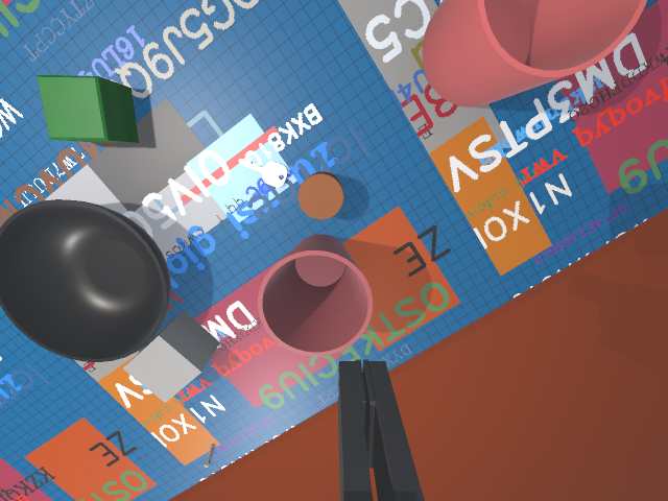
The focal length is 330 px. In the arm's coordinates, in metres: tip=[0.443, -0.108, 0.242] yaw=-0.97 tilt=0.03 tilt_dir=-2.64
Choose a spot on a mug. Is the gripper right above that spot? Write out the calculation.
Mug: at (526, 36)
Spot straight below the gripper: (344, 255)
Gap right in the picture ≈ 0.134 m
Gap up in the picture ≈ 0.160 m
Picture right, in the arm's axes = (cos(yaw), sin(yaw)) = (cos(-0.97), sin(-0.97)) = (0.565, -0.825)
Picture up, in the arm's axes = (-sin(yaw), cos(yaw)) = (0.825, 0.565)
Move = gap right × picture right + gap up × picture up = 0.134 × (0.565, -0.825) + 0.160 × (0.825, 0.565) = (0.208, -0.020) m
New position = tip + move = (0.443, -0.108) + (0.208, -0.020) = (0.651, -0.128) m
Distance to move = √(0.208² + (-0.020)²) = 0.209 m
Lined up (within 0.02 m)? 0.209 ≥ 0.02, so no
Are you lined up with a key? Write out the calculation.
Key: at (268, 171)
Spot straight below the gripper: (344, 255)
Gap right in the picture ≈ -0.062 m
Gap up in the picture ≈ 0.060 m
Picture right, in the arm's axes = (cos(yaw), sin(yaw)) = (cos(-0.97), sin(-0.97)) = (0.565, -0.825)
Picture up, in the arm's axes = (-sin(yaw), cos(yaw)) = (0.825, 0.565)
Move = gap right × picture right + gap up × picture up = -0.062 × (0.565, -0.825) + 0.060 × (0.825, 0.565) = (0.014, 0.085) m
New position = tip + move = (0.443, -0.108) + (0.014, 0.085) = (0.457, -0.023) m
Distance to move = √(0.014² + 0.085²) = 0.086 m
Lined up (within 0.02 m)? 0.086 ≥ 0.02, so no
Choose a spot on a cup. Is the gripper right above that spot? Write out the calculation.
Cup: at (315, 299)
Spot straight below the gripper: (344, 255)
Gap right in the picture ≈ -0.022 m
Gap up in the picture ≈ -0.043 m
Picture right, in the arm's axes = (cos(yaw), sin(yaw)) = (cos(-0.97), sin(-0.97)) = (0.565, -0.825)
Picture up, in the arm's axes = (-sin(yaw), cos(yaw)) = (0.825, 0.565)
Move = gap right × picture right + gap up × picture up = -0.022 × (0.565, -0.825) + (-0.043) × (0.825, 0.565) = (-0.048, -0.006) m
New position = tip + move = (0.443, -0.108) + (-0.048, -0.006) = (0.395, -0.114) m
Distance to move = √((-0.048)² + (-0.006)²) = 0.048 m
Lined up (within 0.02 m)? 0.048 ≥ 0.02, so no
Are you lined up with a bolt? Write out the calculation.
Bolt: at (209, 456)
Spot straight below the gripper: (344, 255)
Gap right in the picture ≈ -0.138 m
Gap up in the picture ≈ -0.234 m
Picture right, in the arm's axes = (cos(yaw), sin(yaw)) = (cos(-0.97), sin(-0.97)) = (0.565, -0.825)
Picture up, in the arm's axes = (-sin(yaw), cos(yaw)) = (0.825, 0.565)
Move = gap right × picture right + gap up × picture up = -0.138 × (0.565, -0.825) + (-0.234) × (0.825, 0.565) = (-0.271, -0.018) m
New position = tip + move = (0.443, -0.108) + (-0.271, -0.018) = (0.172, -0.126) m
Distance to move = √((-0.271)² + (-0.018)²) = 0.272 m
Lined up (within 0.02 m)? 0.272 ≥ 0.02, so no
